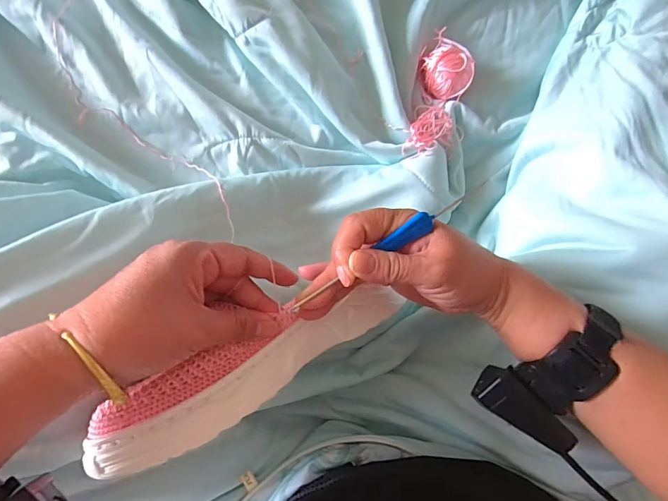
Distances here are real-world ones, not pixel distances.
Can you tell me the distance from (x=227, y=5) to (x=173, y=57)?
6.7 centimetres

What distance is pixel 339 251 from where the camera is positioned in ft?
0.813

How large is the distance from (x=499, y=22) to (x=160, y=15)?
32.3cm

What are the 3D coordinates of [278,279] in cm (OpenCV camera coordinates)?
(-3.9, 2.1, 28.1)

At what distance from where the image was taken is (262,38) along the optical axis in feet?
1.159

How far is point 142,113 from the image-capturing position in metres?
0.368

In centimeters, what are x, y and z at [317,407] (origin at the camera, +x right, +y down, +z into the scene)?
(-1.5, 15.5, 39.5)

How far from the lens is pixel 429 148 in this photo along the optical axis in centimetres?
37.0

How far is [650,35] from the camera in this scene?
353 millimetres

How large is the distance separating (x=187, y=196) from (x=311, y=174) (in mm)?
115

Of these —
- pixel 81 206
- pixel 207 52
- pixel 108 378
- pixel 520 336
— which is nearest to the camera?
pixel 108 378

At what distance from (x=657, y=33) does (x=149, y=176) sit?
48.5 centimetres

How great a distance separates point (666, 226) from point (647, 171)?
0.170ft

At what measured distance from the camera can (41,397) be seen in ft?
0.631

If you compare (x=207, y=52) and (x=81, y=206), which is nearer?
(x=81, y=206)

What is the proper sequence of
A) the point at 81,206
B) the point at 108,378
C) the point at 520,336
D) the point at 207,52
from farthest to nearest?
1. the point at 207,52
2. the point at 81,206
3. the point at 520,336
4. the point at 108,378

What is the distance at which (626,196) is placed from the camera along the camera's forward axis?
0.317 metres

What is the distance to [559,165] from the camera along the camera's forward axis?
359mm

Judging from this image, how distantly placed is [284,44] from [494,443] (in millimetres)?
389

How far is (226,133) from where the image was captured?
37.4cm

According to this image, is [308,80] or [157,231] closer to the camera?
[157,231]

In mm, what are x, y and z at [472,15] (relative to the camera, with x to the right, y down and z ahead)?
(138, -234, 391)
